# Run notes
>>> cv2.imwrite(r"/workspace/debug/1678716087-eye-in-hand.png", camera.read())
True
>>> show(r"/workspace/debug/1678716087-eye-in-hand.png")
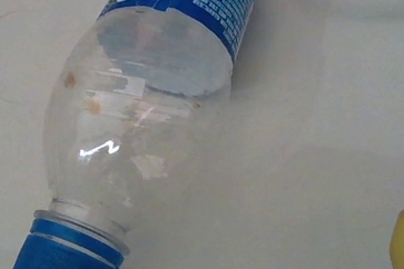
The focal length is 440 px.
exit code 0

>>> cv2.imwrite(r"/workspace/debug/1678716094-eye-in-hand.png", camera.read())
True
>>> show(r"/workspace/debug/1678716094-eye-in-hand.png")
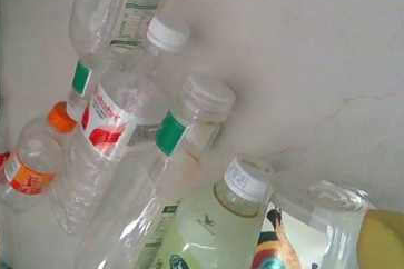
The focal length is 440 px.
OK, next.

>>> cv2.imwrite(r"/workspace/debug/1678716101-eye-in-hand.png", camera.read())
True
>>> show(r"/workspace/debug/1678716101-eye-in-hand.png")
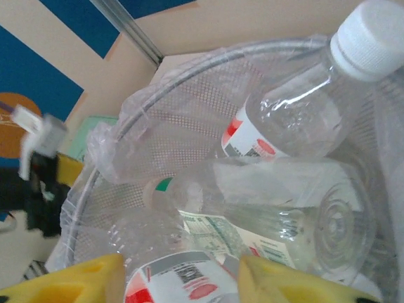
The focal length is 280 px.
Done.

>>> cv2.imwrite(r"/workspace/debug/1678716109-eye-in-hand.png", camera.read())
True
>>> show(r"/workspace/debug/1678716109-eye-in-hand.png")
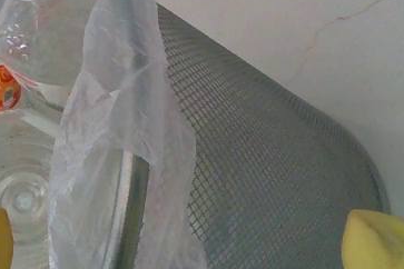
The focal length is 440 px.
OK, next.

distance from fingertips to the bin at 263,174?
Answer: I estimate 11.7 cm.
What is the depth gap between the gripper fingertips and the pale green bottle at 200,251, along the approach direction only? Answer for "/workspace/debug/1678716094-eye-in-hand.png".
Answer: Around 13.1 cm to go.
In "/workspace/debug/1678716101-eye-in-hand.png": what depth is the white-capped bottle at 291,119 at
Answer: The camera is 15.3 cm from the white-capped bottle at 291,119.
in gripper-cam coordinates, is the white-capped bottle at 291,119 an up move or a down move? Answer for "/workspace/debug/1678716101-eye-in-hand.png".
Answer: Move up in the image.
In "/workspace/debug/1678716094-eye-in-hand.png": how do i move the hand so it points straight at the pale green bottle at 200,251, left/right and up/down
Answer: Translate 1.6 cm right and 15.7 cm down.
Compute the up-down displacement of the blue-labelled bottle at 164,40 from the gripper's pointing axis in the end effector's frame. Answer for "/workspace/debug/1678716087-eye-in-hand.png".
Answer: Looks like 1.4 cm up.
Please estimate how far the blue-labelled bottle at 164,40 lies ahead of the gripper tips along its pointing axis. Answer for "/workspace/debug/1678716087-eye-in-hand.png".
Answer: Around 7.3 cm forward.
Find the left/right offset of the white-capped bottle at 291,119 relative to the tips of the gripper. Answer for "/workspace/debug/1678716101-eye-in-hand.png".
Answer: Something like 6.1 cm right.
